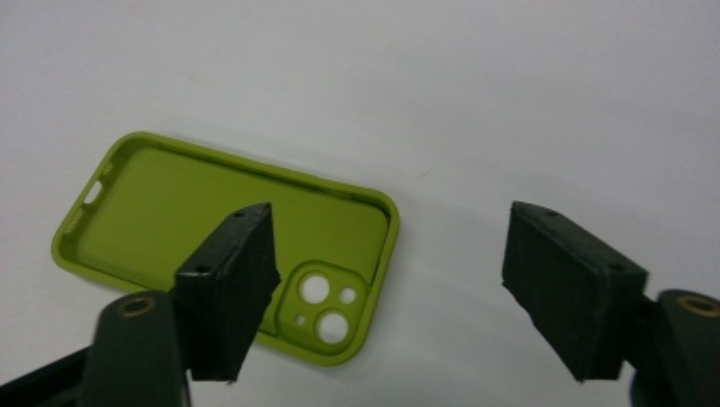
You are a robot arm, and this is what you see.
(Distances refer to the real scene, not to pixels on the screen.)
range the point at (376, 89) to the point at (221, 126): 9 cm
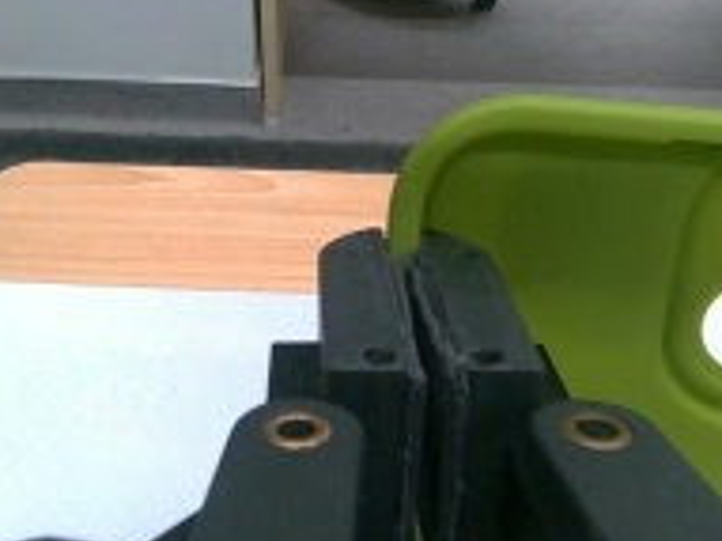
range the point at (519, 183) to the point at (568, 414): 4 cm
